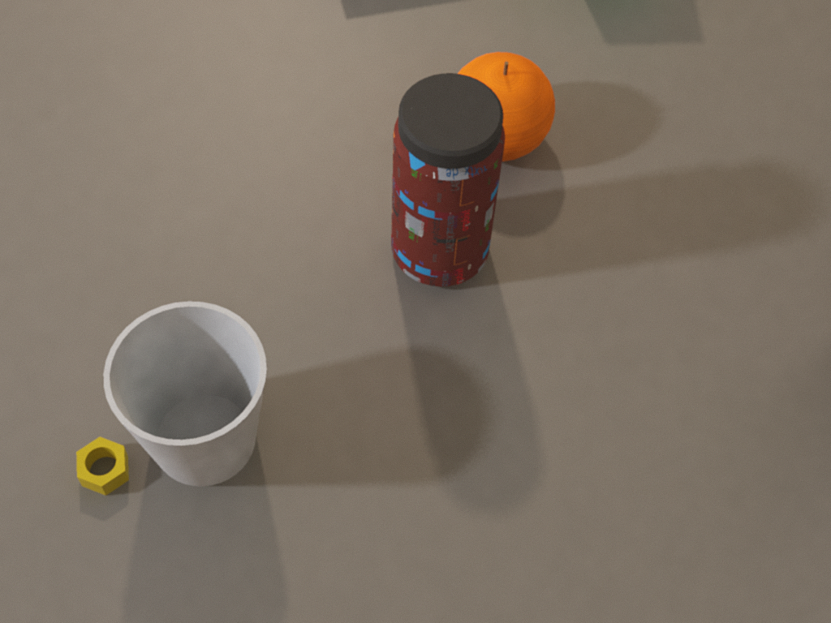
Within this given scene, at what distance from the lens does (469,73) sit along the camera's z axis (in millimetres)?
781

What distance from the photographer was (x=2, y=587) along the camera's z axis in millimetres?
672

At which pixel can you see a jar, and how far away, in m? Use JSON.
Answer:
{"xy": [445, 178], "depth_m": 0.670}

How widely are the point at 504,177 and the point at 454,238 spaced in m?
0.109

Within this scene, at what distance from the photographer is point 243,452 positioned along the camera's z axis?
68.4cm

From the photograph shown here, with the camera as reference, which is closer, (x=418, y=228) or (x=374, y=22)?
(x=418, y=228)

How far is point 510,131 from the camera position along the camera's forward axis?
0.774 metres

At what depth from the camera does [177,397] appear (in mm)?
719

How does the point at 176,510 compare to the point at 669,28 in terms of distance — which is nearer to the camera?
the point at 176,510

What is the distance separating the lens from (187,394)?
722 millimetres

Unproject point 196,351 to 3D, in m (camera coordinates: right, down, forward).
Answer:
(-0.119, 0.022, 0.694)

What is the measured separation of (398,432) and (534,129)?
206mm

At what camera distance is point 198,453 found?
2.101ft

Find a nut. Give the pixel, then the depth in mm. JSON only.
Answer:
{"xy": [96, 453], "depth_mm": 703}

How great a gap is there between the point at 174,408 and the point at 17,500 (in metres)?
0.097

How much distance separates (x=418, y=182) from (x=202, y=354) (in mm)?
150

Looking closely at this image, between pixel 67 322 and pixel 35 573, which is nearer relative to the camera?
pixel 35 573

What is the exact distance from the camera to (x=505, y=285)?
77.2 centimetres

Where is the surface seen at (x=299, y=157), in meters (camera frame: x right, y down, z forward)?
(-0.074, -0.098, 0.816)
